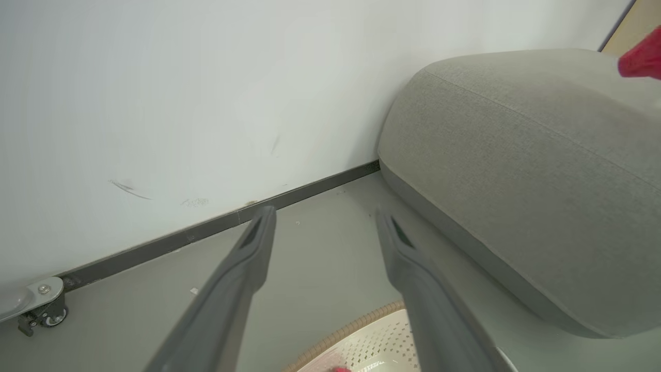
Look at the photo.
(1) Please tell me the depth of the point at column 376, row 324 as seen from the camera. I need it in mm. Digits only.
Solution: 310
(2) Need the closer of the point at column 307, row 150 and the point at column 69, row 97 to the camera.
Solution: point at column 69, row 97
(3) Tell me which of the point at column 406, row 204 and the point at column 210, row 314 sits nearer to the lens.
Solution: point at column 210, row 314
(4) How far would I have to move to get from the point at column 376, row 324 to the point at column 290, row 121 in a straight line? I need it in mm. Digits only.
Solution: 364
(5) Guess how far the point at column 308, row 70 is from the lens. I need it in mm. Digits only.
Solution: 438
